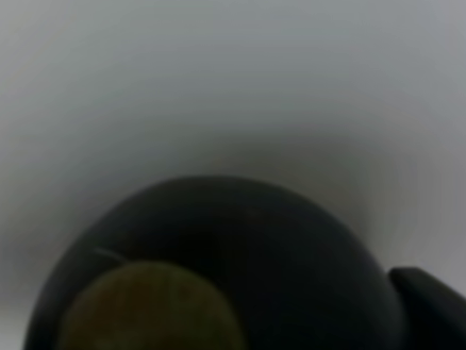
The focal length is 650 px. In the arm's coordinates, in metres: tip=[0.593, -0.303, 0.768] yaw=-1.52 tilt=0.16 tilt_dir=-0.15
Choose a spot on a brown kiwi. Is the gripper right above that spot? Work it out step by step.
Brown kiwi: at (177, 340)
Where the gripper would land: (160, 303)
Offset right in the picture ≈ 0.000 m
Offset up in the picture ≈ 0.006 m, ignoring height (the point only appears below the landing spot because of the viewpoint)
Picture right, in the arm's axes = (cos(yaw), sin(yaw)) = (cos(-1.52), sin(-1.52)) = (0.051, -0.999)
Picture up, in the arm's axes = (-sin(yaw), cos(yaw)) = (0.999, 0.051)
Move = offset right · picture right + offset up · picture up = 0.000 · (0.051, -0.999) + 0.006 · (0.999, 0.051) = (0.006, 0.000) m
Goal = tip + move = (0.593, -0.303) + (0.006, 0.000) = (0.599, -0.303) m
Distance to move = √(0.006² + 0.000²) = 0.006 m
Lined up (within 0.02 m)? 0.006 < 0.02, so yes
